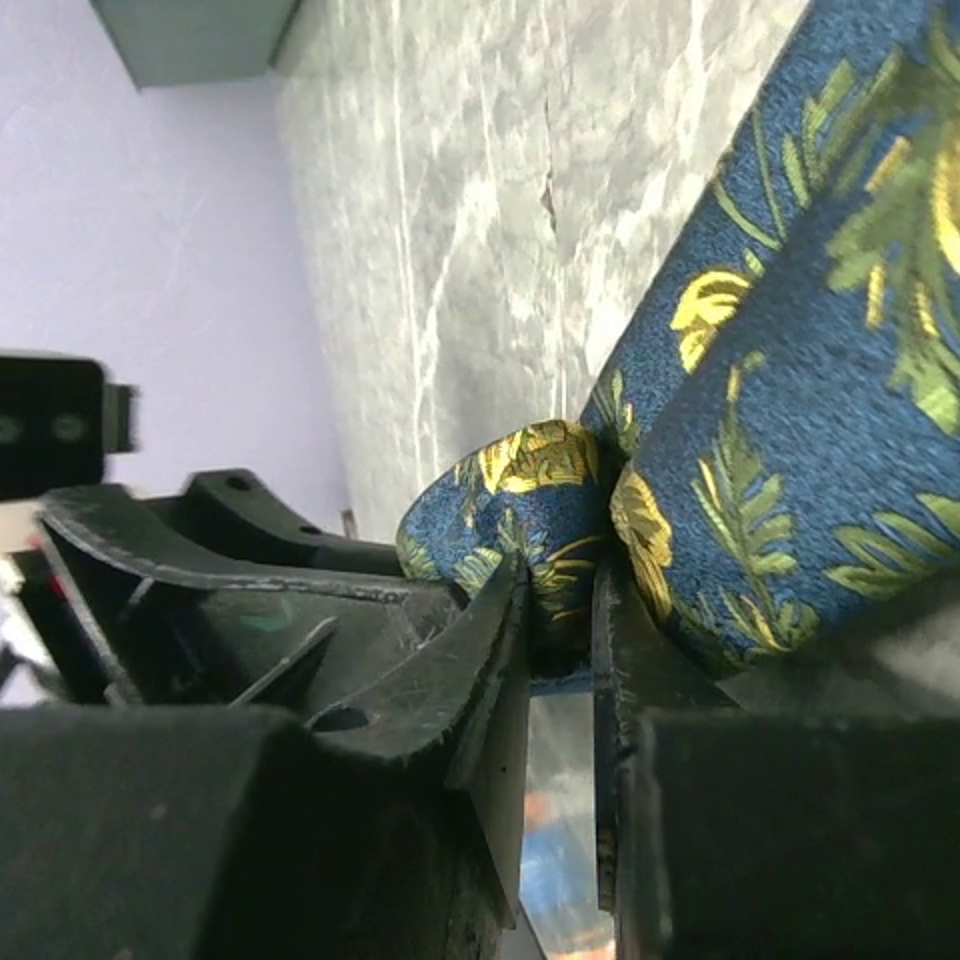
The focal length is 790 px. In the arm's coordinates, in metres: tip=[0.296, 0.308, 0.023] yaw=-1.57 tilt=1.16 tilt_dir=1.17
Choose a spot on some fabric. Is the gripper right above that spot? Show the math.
Fabric: pixel (925, 331)
Where the gripper would land: (639, 554)
Error right in the image ≈ 0.071 m
Error up in the image ≈ 0.069 m
Image right, in the arm's axes = (cos(yaw), sin(yaw)) = (cos(-1.57), sin(-1.57)) = (0.001, -1.000)
Image up, in the arm's axes = (-sin(yaw), cos(yaw)) = (1.000, 0.001)
Move = error right × image right + error up × image up = 0.071 × (0.001, -1.000) + 0.069 × (1.000, 0.001) = (0.069, -0.071) m
Goal = tip + move = (0.296, 0.308) + (0.069, -0.071) = (0.365, 0.237) m
Distance to move = √(0.069² + (-0.071)²) = 0.099 m
Lined up (within 0.02 m)? 0.099 ≥ 0.02, so no
